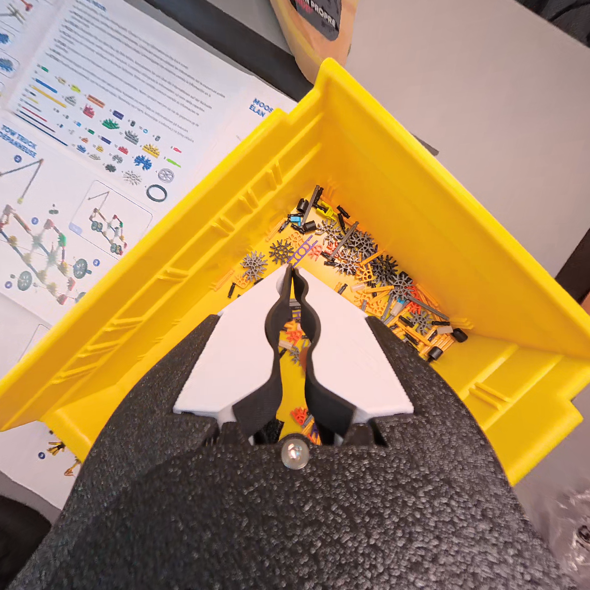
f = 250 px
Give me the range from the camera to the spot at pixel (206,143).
Close to 226 millimetres.

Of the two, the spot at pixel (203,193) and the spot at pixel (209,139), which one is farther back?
The spot at pixel (209,139) is deeper.

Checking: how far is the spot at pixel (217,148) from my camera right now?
About 225 millimetres.

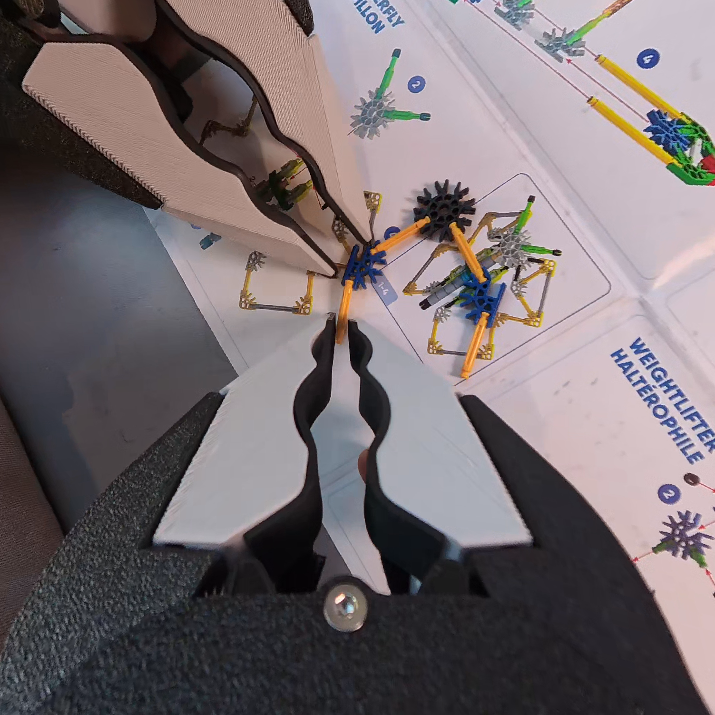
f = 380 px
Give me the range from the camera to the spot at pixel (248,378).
Close to 101 millimetres.

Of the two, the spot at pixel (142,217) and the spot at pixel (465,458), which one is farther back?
The spot at pixel (142,217) is deeper.

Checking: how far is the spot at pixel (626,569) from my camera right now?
About 62 millimetres.

